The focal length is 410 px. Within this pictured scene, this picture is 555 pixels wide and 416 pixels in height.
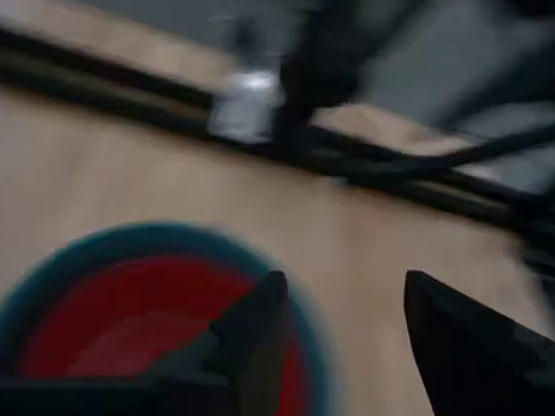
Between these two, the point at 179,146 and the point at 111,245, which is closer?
the point at 111,245

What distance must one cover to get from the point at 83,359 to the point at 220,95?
0.39 meters

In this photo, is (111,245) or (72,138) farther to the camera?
(72,138)

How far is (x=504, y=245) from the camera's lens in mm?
548

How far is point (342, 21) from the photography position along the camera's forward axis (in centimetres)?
37.4

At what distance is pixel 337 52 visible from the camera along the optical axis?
1.278ft

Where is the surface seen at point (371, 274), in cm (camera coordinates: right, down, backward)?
(10.3, 7.3, -44.2)

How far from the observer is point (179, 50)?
574 millimetres

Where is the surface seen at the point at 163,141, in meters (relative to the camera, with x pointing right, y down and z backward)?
(-0.123, -0.073, -0.466)

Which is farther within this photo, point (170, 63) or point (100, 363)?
point (170, 63)

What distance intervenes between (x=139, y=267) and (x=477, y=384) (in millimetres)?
188

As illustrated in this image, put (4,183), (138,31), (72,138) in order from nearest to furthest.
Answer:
(4,183) < (72,138) < (138,31)

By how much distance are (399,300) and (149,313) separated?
28.6 centimetres

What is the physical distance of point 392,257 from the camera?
469mm

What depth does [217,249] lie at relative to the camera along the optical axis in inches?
9.15

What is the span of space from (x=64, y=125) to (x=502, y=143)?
1.610 feet

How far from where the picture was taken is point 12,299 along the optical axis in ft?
0.59

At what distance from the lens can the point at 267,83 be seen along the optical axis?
55.2 cm

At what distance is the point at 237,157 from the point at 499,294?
360 millimetres

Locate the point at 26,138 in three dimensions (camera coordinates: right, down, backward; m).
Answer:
(-0.238, -0.066, -0.413)

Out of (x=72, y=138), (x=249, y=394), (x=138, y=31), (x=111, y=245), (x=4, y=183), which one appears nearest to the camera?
(x=249, y=394)

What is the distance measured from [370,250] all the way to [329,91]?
181mm

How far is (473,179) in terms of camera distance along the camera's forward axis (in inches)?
23.42
